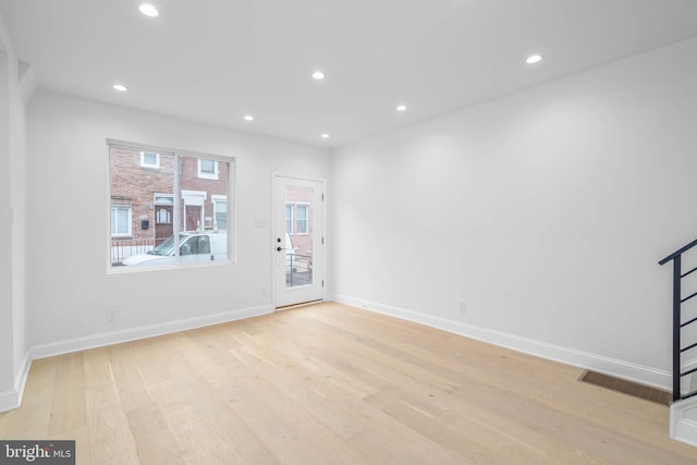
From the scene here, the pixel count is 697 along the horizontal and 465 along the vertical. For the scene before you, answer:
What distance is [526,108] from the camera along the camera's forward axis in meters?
3.32

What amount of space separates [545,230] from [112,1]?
398 cm

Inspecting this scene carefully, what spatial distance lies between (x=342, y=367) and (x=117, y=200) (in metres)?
3.25

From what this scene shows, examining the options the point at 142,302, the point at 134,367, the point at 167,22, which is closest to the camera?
the point at 167,22

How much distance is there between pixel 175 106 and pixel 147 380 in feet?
9.66

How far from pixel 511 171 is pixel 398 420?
2759 mm

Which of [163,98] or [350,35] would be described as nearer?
[350,35]

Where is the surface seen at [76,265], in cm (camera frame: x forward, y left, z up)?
(341, 294, -35)

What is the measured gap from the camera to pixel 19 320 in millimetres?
2645

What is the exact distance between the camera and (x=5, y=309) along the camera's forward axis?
2.27 metres

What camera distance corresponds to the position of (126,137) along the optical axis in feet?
12.2

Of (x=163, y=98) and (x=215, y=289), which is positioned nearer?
(x=163, y=98)

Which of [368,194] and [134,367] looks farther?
[368,194]

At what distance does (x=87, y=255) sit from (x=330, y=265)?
3.42m

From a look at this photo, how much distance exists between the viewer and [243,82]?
10.2 feet

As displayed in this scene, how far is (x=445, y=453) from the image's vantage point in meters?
1.87

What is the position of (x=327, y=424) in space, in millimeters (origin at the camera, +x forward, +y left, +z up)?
(2148, 145, -1305)

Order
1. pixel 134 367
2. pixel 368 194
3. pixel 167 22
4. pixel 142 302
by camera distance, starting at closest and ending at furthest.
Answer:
pixel 167 22 → pixel 134 367 → pixel 142 302 → pixel 368 194

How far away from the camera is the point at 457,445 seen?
194 centimetres

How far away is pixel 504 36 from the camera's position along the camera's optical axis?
2381 mm

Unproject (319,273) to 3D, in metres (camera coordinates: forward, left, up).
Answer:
(5.66, 0.52, -0.74)

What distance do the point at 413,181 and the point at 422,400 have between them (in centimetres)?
285

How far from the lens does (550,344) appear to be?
3.19m
